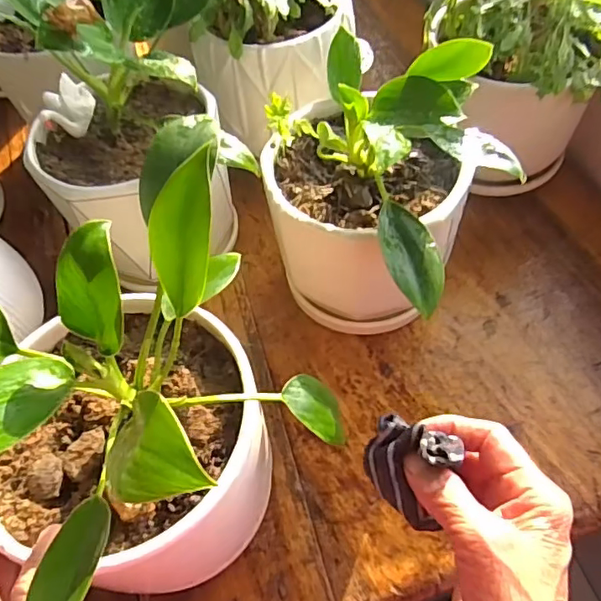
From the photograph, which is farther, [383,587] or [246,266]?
[246,266]

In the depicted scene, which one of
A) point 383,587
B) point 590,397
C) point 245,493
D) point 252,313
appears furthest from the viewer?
point 252,313

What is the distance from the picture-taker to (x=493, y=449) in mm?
270

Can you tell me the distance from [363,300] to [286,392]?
151 millimetres

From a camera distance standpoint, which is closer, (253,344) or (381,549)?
(381,549)

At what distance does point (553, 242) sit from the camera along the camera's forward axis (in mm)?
459

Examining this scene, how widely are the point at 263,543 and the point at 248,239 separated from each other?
251 mm

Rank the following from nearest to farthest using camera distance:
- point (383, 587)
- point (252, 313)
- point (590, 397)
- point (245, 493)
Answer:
point (245, 493), point (383, 587), point (590, 397), point (252, 313)

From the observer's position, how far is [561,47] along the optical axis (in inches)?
14.96

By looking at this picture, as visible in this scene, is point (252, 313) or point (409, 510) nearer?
point (409, 510)

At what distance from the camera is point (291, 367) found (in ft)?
1.371

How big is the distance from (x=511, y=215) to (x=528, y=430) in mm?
195

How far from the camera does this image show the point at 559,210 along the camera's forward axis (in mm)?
477

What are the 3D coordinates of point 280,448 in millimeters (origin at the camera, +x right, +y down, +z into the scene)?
(-13, 103, 381)

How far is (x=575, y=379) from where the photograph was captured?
0.390 metres

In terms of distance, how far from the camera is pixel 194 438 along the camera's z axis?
0.891ft

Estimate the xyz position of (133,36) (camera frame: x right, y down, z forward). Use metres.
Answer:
(-0.114, -0.181, 0.376)

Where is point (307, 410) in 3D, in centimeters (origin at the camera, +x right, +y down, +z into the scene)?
(0.4, 5.4, 26.7)

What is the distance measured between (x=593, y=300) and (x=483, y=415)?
137 mm

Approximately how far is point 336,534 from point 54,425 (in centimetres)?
18.3

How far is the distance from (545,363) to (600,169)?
0.197m

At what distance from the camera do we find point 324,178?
1.251 ft

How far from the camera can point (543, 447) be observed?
364mm
